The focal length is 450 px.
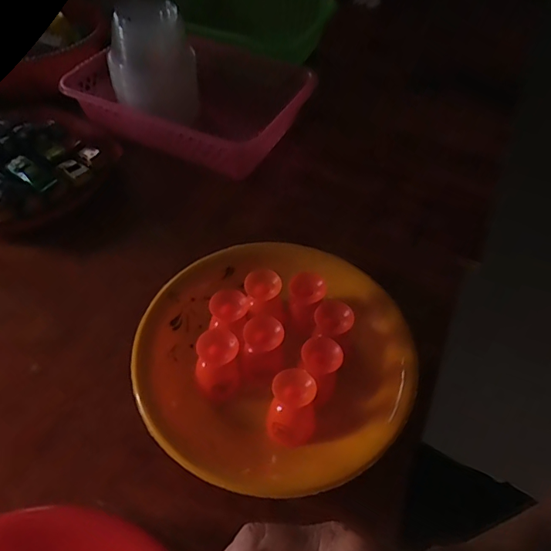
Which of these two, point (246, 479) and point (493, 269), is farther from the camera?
point (493, 269)

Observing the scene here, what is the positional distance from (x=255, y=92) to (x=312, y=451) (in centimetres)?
52.1

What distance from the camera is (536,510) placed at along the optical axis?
29.5 cm

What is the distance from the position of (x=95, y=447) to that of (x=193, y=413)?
0.291ft

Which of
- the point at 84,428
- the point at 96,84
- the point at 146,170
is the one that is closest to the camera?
the point at 84,428

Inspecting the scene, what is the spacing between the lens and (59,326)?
45.4 centimetres

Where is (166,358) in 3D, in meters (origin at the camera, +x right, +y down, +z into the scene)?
(-0.098, 0.074, 0.405)

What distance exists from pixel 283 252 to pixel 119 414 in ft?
0.73

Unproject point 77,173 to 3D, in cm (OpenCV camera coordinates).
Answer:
(-23.2, -12.0, 53.2)

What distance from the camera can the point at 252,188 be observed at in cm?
59.8

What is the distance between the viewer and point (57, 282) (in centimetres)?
48.8

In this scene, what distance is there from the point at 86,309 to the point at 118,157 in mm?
200

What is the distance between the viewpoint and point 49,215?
0.50 metres

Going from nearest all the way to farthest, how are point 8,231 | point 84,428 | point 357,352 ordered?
1. point 84,428
2. point 357,352
3. point 8,231

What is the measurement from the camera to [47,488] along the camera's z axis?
35.8cm

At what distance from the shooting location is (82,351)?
17.17 inches

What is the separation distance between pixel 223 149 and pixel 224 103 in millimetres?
183

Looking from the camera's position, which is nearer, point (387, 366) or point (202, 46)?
point (387, 366)

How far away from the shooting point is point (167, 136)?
57.4cm

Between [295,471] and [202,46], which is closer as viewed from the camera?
[295,471]

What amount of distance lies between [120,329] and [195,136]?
25.1 cm

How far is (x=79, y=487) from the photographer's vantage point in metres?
0.36

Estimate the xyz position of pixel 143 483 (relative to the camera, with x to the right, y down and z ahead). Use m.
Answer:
(-0.108, 0.169, 0.368)
